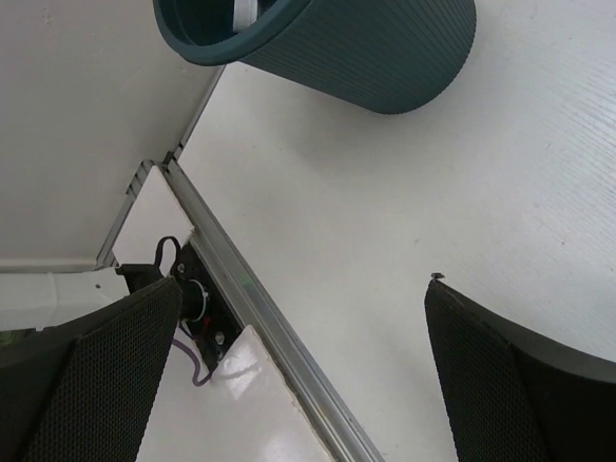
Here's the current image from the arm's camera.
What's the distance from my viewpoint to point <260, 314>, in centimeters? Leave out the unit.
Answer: 59
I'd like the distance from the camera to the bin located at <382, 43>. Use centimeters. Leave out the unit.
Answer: 33
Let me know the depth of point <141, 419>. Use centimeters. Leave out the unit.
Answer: 12
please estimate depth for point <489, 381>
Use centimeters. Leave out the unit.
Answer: 9
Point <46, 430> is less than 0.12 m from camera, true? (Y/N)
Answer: Y
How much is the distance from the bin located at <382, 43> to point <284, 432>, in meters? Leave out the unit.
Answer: 0.47
